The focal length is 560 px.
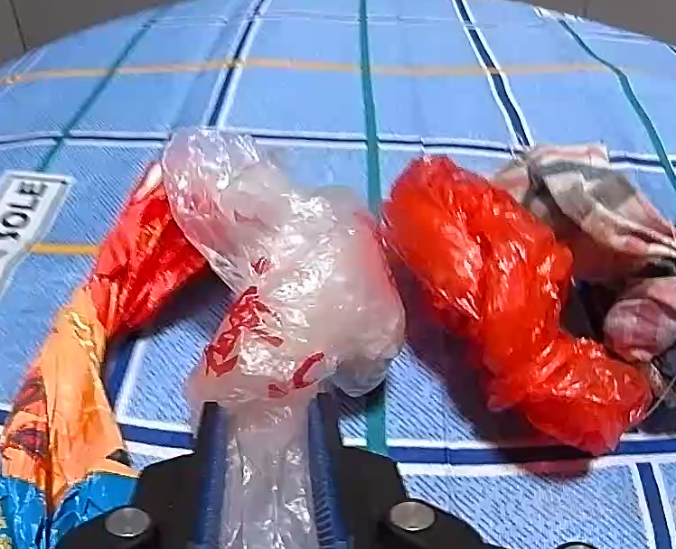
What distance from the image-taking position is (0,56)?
1.422 metres

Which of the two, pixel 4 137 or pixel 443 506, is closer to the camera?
pixel 443 506

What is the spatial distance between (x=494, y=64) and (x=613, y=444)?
0.256 m

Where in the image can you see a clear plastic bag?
[286,298]

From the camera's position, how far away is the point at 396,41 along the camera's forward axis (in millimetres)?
336

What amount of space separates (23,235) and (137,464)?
0.125m

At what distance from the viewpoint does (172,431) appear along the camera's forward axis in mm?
147

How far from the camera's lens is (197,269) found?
6.52 inches

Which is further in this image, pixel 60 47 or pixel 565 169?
pixel 60 47

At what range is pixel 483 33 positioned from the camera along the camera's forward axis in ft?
1.145

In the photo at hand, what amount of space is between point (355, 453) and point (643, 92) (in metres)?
0.286

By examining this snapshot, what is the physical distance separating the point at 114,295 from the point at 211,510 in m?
0.095

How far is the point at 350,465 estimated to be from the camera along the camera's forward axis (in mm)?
94

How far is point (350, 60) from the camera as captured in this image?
0.315 metres

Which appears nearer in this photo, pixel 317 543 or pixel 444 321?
pixel 317 543

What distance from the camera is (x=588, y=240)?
148 millimetres

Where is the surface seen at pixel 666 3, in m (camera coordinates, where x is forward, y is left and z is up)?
(1.046, -0.806, 0.630)

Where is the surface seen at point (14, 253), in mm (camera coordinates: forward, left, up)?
(197, 129, 9)
